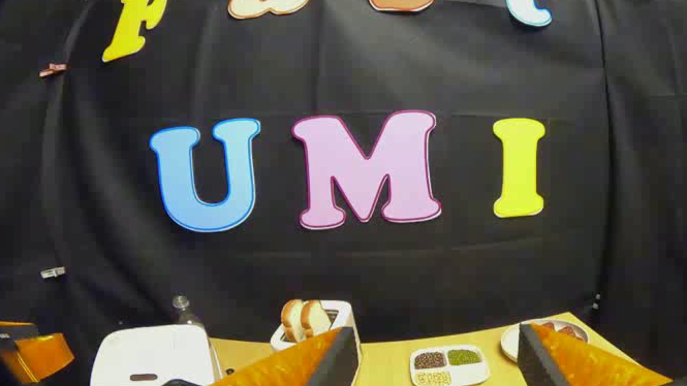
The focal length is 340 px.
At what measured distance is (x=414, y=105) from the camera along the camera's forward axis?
81.7 cm

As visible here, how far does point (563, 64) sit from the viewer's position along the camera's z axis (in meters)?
0.848

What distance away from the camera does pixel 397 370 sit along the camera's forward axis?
606 mm

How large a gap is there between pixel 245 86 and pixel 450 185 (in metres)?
0.614

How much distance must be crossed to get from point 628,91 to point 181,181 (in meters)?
1.405

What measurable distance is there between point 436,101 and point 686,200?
0.812 metres

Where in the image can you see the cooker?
(151, 366)

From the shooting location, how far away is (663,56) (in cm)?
58.2

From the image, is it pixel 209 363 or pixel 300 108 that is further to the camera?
pixel 300 108

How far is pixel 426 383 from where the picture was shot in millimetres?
530

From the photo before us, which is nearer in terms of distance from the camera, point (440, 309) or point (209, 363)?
point (209, 363)

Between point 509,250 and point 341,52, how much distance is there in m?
0.773

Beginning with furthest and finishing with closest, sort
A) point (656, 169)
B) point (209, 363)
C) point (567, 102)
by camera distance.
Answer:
point (567, 102)
point (656, 169)
point (209, 363)

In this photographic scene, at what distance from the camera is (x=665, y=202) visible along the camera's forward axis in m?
0.619

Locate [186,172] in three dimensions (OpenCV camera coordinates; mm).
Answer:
(-419, -54, 796)

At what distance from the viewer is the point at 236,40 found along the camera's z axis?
79.0 cm

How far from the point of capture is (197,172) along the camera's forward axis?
795 mm

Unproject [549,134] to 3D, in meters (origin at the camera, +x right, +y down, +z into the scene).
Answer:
(0.601, -0.201, 0.832)
